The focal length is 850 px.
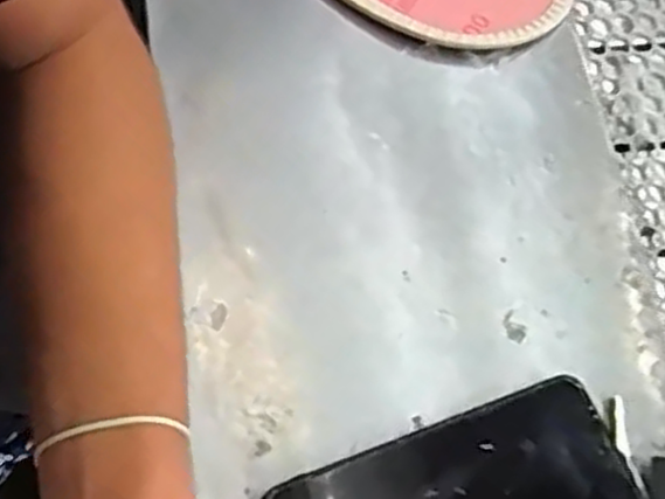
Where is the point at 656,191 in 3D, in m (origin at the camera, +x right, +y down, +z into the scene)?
(0.181, -0.035, 0.535)

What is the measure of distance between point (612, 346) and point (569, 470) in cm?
7.0

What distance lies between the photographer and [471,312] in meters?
0.463

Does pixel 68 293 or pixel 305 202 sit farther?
pixel 305 202

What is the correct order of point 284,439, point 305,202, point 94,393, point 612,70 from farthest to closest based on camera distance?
point 612,70 → point 305,202 → point 284,439 → point 94,393

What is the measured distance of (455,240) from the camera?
0.478m

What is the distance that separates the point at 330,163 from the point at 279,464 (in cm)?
16.6

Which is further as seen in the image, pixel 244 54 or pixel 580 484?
pixel 244 54

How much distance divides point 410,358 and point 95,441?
0.215 meters

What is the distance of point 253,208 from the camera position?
0.466 meters

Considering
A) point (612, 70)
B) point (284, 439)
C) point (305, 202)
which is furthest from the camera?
point (612, 70)

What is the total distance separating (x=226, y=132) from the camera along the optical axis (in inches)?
18.73

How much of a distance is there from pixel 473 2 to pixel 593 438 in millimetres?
247

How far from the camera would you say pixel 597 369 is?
1.499 feet

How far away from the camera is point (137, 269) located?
30.2 centimetres

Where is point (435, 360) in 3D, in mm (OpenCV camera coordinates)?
(49, 56, 450)

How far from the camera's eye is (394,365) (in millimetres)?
444

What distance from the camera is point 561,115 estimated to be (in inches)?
19.99

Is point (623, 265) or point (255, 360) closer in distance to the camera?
point (255, 360)

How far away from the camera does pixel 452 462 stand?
424 mm

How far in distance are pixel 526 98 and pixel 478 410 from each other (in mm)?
182

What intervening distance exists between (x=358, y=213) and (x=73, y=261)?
0.204m

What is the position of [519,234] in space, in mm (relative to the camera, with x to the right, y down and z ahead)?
(96, -9, 484)
